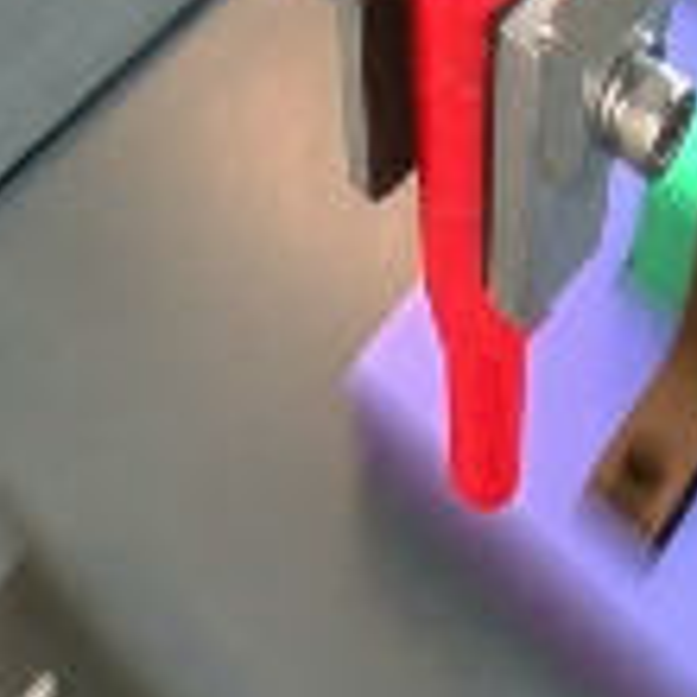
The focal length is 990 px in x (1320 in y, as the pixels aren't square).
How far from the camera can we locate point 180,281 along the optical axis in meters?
0.496

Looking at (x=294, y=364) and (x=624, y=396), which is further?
(x=294, y=364)

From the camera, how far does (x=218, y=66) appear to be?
56.1cm

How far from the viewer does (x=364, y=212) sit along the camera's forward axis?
0.506 m

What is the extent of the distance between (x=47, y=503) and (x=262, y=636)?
0.111 meters

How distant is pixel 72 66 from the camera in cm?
55.0

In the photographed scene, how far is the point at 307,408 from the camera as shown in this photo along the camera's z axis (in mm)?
457

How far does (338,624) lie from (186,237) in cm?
17.9

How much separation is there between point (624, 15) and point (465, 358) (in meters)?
0.065

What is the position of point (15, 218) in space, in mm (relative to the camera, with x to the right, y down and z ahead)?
(-171, -50, 524)

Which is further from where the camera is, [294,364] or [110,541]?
[294,364]

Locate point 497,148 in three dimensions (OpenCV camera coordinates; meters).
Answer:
(0.019, -0.019, 0.124)

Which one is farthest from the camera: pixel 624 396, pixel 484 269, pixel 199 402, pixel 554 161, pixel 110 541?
pixel 199 402

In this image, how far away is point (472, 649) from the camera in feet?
1.308

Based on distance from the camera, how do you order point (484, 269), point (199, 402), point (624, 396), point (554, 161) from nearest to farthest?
point (554, 161) < point (484, 269) < point (624, 396) < point (199, 402)

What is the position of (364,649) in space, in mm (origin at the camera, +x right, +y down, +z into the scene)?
(7, 93, 403)

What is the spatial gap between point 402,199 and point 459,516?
155mm

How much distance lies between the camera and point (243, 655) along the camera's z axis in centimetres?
40.6

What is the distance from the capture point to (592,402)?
383mm

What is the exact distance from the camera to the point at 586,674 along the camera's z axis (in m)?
0.384

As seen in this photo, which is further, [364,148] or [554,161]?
[364,148]

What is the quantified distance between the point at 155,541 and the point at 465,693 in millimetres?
144

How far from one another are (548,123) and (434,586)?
0.313m
